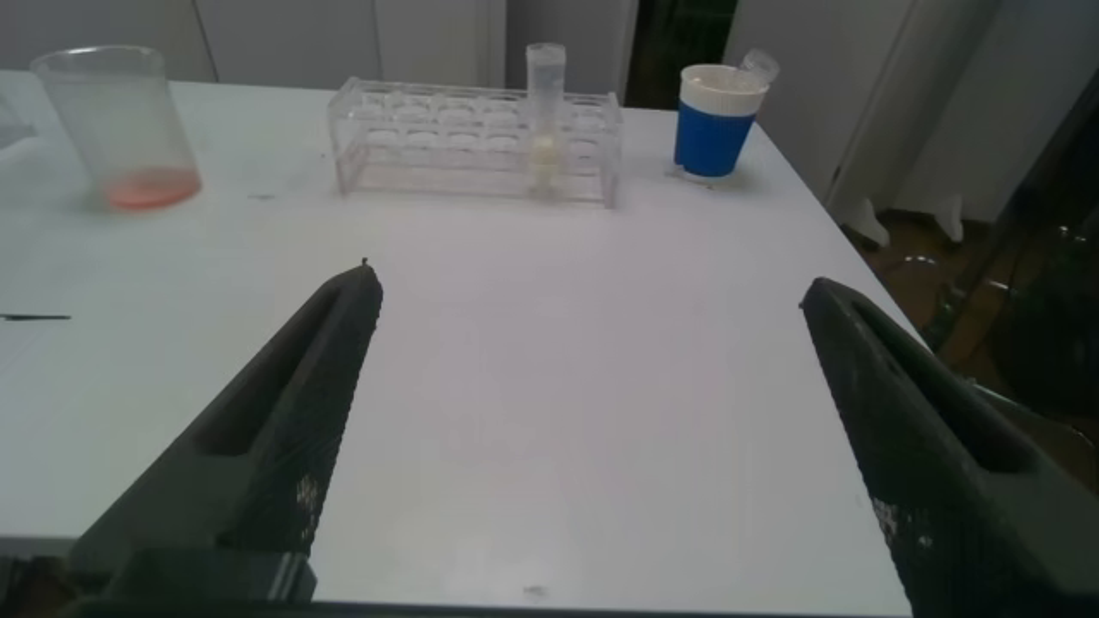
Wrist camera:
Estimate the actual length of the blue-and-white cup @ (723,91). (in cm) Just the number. 10.3
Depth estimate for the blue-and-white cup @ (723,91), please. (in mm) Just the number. 475
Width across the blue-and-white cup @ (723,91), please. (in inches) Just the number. 2.5
